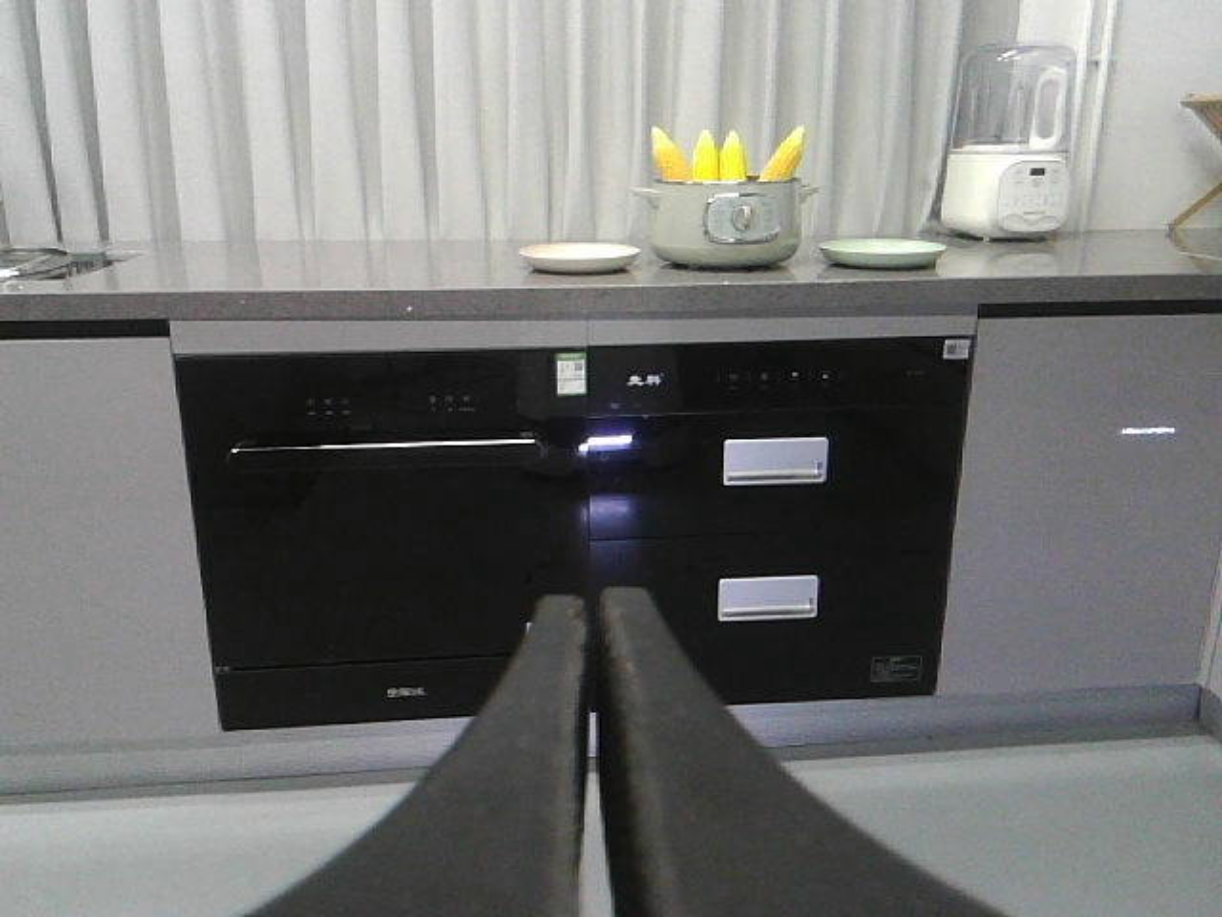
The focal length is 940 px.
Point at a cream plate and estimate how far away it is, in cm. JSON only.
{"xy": [554, 256], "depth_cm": 155.1}
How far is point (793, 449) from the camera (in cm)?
146.1
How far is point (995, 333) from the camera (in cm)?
142.2
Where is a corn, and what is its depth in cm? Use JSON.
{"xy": [673, 163], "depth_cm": 151.2}
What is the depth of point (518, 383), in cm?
139.1
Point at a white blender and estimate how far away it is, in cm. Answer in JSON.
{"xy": [1007, 161], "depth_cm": 177.1}
